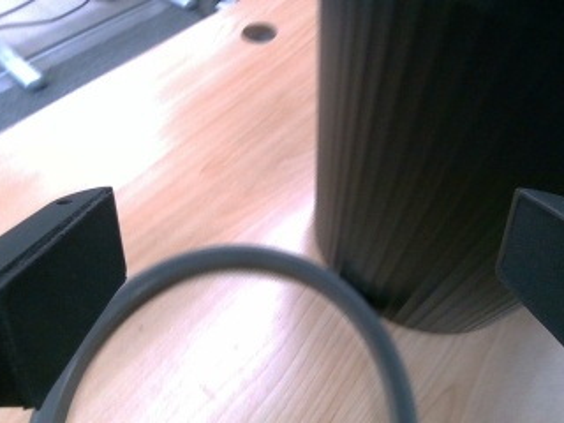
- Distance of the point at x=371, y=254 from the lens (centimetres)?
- 24cm
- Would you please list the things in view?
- Ribbed dark cylinder, wooden surface, grey cable, gripper fingers
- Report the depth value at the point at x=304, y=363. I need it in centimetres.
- 29cm
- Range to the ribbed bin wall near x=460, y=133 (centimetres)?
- 14cm
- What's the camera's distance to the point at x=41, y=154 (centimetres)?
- 40cm
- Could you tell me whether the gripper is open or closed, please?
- The gripper is open.
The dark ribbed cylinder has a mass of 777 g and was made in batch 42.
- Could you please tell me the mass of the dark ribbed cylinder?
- Its mass is 777 g.
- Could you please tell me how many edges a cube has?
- Twelve edges
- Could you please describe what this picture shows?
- A dark, ribbed cylindrical object stands on a light wooden surface, with a curved grey cable and black gripper fingers in the foreground.
